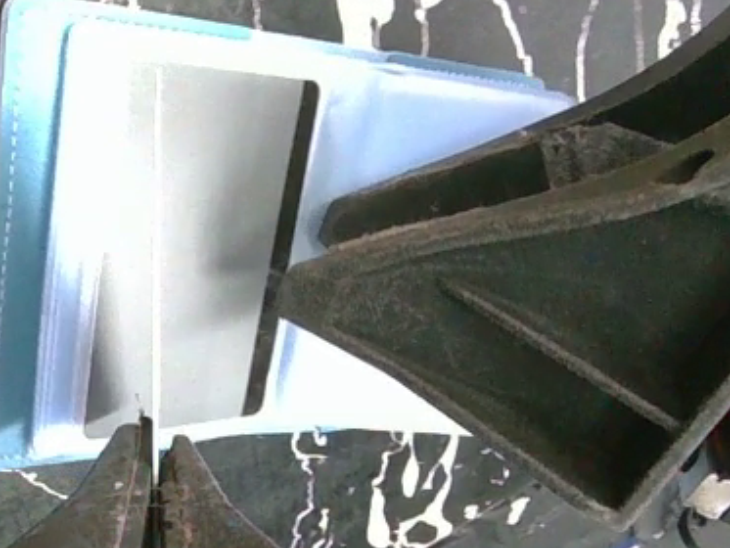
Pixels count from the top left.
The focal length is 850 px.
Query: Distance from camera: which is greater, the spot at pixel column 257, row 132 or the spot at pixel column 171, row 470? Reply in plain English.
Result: Seen from the camera, of the spot at pixel column 257, row 132 and the spot at pixel column 171, row 470 the further one is the spot at pixel column 257, row 132.
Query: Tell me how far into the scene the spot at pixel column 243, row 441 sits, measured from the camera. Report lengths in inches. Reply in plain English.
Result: The spot at pixel column 243, row 441 sits 9.3 in from the camera.
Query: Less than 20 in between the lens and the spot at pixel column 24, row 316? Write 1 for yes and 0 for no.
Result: 1
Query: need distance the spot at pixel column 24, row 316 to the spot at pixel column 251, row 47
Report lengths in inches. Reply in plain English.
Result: Going straight from the spot at pixel column 24, row 316 to the spot at pixel column 251, row 47 covers 3.1 in.
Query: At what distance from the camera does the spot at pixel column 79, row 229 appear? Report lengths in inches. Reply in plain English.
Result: The range from the camera to the spot at pixel column 79, row 229 is 6.8 in.
